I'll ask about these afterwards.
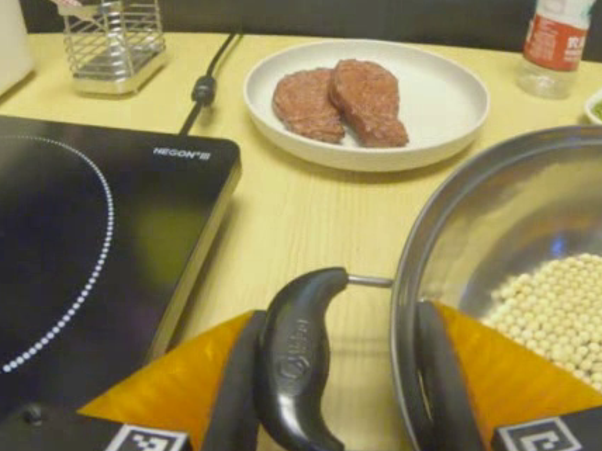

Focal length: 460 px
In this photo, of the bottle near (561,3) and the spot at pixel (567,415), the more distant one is the bottle near (561,3).
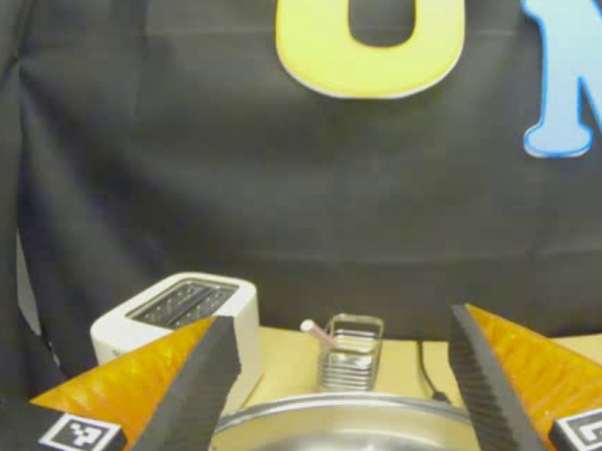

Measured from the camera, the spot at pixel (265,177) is 74.1cm away.
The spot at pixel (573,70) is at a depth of 61.0cm.
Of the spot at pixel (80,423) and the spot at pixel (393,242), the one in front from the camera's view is the spot at pixel (80,423).
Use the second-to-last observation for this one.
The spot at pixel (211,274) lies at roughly 26.8cm from the camera.
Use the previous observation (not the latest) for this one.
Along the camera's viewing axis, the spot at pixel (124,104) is 42.1cm out.
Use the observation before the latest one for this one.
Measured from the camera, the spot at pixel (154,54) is 45.2cm away.
